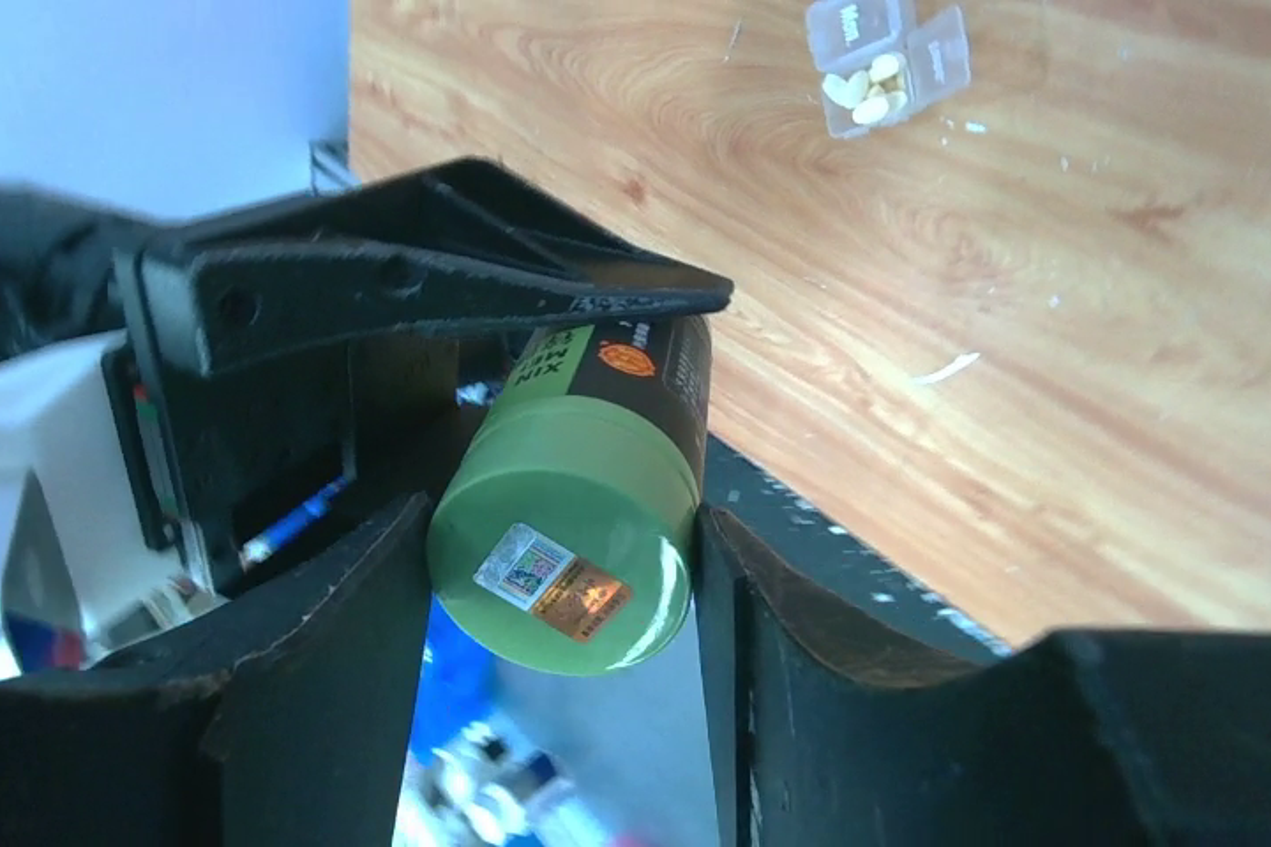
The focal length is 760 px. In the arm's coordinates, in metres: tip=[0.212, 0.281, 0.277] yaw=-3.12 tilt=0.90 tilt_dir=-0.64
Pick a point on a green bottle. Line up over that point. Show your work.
Green bottle: pixel (562, 524)
Where the gripper would land: (564, 510)
Offset right in the picture: about 0.015 m
Offset up in the picture: about 0.008 m
Picture right, in the arm's axes = (cos(yaw), sin(yaw)) = (cos(-3.12), sin(-3.12)) = (-1.000, -0.022)
Picture up, in the arm's axes = (-sin(yaw), cos(yaw)) = (0.022, -1.000)
Move = offset right * picture right + offset up * picture up = 0.015 * (-1.000, -0.022) + 0.008 * (0.022, -1.000) = (-0.015, -0.008) m
Target = tip + move = (0.212, 0.281) + (-0.015, -0.008) = (0.197, 0.273) m
Length of the move = sqrt((-0.015)^2 + (-0.008)^2) = 0.017 m
Lined up before the move (within 0.02 m)? 0.017 < 0.02, so yes
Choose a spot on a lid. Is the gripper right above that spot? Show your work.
Lid: pixel (936, 43)
Where the gripper would land: (564, 510)
Offset right in the picture: about -0.035 m, ignoring height (the point only appears right of the landing spot because of the viewpoint)
Offset up in the picture: about 0.098 m
Picture right, in the arm's axes = (cos(yaw), sin(yaw)) = (cos(-3.12), sin(-3.12)) = (-1.000, -0.022)
Picture up, in the arm's axes = (-sin(yaw), cos(yaw)) = (0.022, -1.000)
Move = offset right * picture right + offset up * picture up = -0.035 * (-1.000, -0.022) + 0.098 * (0.022, -1.000) = (0.037, -0.097) m
Target = tip + move = (0.212, 0.281) + (0.037, -0.097) = (0.249, 0.184) m
Length of the move = sqrt(0.037^2 + (-0.097)^2) = 0.104 m
Lined up (within 0.02 m)? 0.104 >= 0.02, so no
